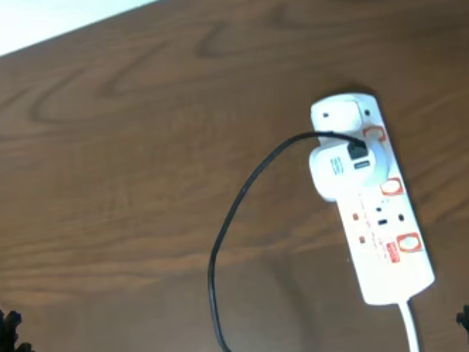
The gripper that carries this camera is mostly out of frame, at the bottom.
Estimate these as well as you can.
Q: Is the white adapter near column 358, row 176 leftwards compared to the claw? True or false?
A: false
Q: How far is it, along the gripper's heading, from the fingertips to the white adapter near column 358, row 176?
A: 12.0 inches
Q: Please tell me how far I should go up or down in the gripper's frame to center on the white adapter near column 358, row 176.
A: 4.3 inches down
